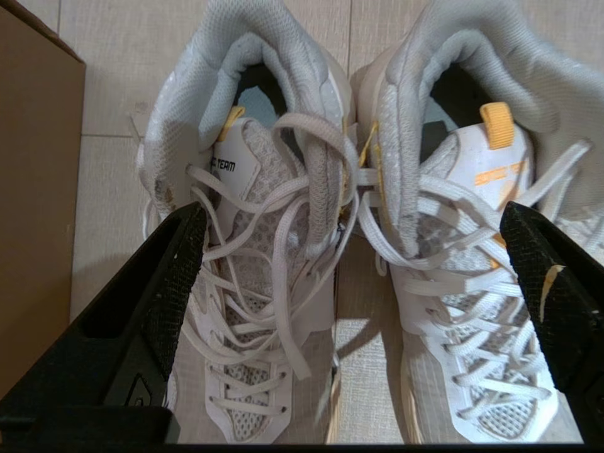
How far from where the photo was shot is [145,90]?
0.297m

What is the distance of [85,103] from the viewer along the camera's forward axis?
0.304 metres

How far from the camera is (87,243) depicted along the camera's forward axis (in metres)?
0.302

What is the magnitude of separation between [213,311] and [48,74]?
0.191 meters

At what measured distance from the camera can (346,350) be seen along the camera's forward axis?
0.285 meters

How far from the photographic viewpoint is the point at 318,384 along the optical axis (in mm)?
271

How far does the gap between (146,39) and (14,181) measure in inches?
5.22

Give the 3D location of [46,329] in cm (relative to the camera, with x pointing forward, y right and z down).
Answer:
(28.5, -17.5, 7.1)

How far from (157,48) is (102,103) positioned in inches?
2.24

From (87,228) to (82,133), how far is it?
0.229 feet

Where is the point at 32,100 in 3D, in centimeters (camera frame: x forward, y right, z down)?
(26.0, -16.8, -7.9)

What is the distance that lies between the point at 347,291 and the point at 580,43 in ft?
0.783

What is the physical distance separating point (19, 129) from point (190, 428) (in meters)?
0.224

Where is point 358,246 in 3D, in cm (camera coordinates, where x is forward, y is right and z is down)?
(28.3, 4.0, 1.3)

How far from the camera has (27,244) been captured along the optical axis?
0.881 ft

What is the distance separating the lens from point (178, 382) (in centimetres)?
28.9

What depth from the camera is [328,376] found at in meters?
0.274

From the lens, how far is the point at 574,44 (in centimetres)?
27.3
